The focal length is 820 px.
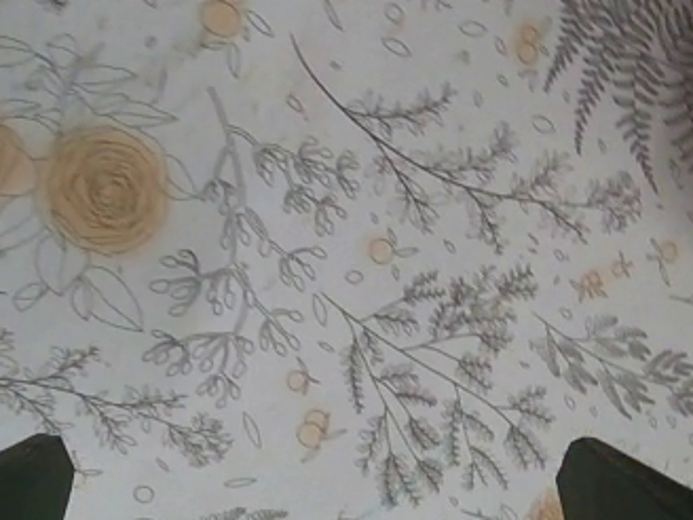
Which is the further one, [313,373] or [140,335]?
[313,373]

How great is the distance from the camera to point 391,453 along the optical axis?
30.0cm

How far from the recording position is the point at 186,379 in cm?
26.8

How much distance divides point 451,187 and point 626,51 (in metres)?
0.095

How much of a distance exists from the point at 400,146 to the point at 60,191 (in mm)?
116

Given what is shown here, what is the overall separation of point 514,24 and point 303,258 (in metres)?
0.118

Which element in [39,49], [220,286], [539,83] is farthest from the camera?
[539,83]

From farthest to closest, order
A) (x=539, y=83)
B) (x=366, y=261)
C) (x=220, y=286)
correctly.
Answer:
(x=539, y=83), (x=366, y=261), (x=220, y=286)

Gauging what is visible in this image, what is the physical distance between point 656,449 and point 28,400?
0.850ft

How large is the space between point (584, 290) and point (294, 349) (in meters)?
0.125

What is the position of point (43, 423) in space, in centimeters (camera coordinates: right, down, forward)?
(-9.4, 5.1, 25.0)

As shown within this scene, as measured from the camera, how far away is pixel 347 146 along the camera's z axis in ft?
0.942

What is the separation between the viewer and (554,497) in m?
0.332

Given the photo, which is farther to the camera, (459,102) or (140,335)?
(459,102)

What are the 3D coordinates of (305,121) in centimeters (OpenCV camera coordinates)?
(-1.4, -4.5, 28.0)

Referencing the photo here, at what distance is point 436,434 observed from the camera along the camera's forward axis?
1.009ft

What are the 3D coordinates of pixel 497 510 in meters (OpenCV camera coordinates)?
(0.060, 0.100, 0.321)

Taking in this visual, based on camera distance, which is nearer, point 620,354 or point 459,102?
point 459,102

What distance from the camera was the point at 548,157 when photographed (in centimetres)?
32.1

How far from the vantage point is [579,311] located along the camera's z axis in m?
0.331

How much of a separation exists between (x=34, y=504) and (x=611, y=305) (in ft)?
0.862

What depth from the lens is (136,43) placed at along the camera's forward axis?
0.844ft

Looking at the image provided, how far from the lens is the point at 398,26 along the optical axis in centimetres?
29.3
